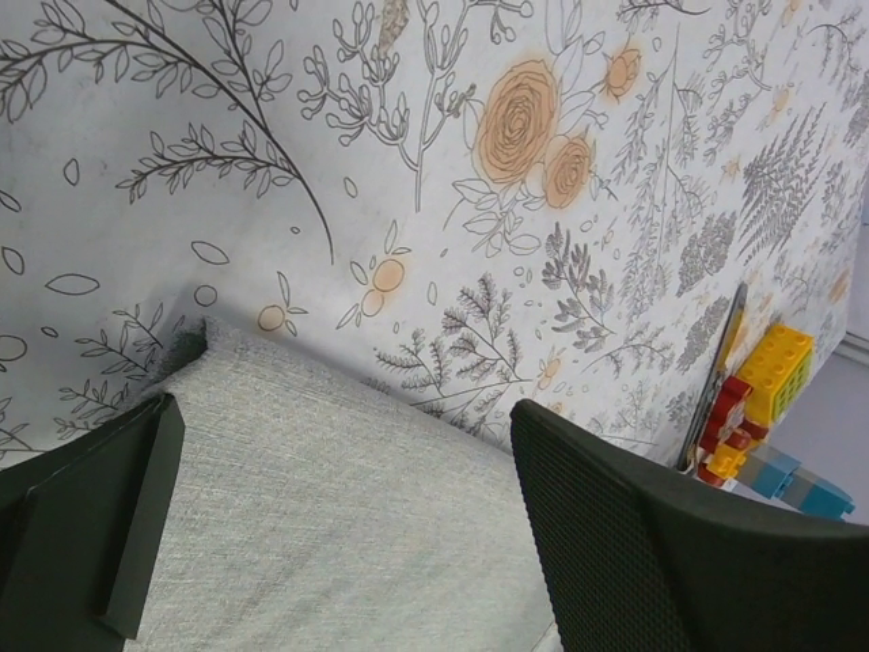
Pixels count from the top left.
| jaw tips to the cloth @ (x=469, y=190) forward along the gripper's pointing direction | 75 mm. |
| the cloth @ (x=469, y=190) sideways distance from gripper | Right 40 mm. |
